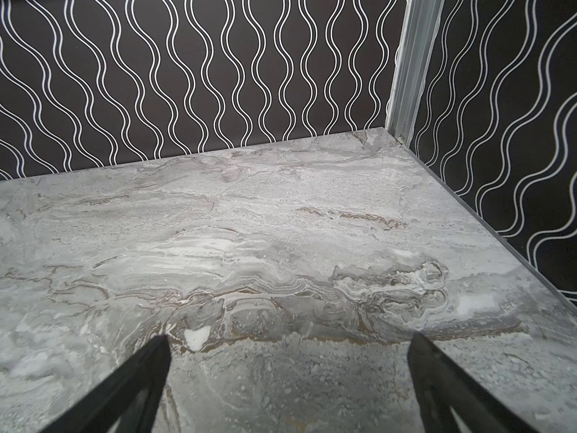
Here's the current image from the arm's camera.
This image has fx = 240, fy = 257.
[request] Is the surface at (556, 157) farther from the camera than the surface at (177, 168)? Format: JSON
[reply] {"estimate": false}
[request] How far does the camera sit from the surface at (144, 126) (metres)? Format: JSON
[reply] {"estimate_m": 0.425}
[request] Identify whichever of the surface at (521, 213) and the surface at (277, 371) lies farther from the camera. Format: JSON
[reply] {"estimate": "surface at (521, 213)"}
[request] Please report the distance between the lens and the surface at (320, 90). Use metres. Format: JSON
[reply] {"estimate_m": 0.426}
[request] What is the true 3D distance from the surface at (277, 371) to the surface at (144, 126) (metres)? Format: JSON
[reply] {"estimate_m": 0.433}
